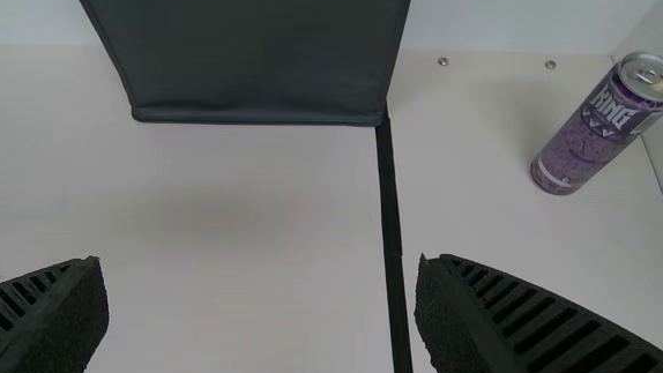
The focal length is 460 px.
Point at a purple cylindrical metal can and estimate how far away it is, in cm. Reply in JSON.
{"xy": [594, 136], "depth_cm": 41.5}
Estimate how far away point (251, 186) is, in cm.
50.1
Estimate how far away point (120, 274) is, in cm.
45.7
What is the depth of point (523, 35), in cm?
57.1
